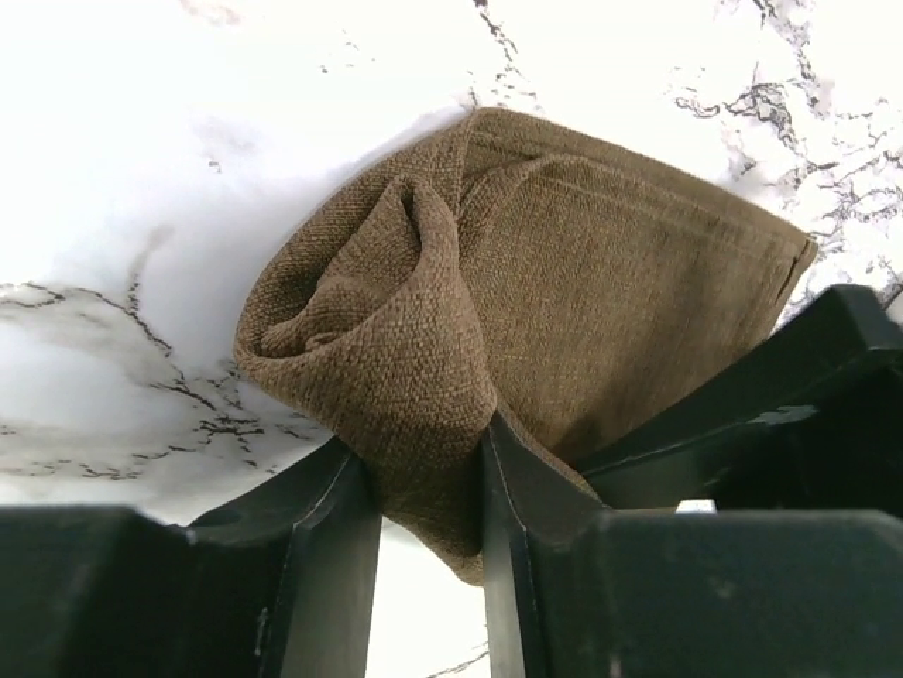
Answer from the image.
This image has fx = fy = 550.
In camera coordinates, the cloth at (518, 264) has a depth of 15.5 cm.
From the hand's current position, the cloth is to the right.
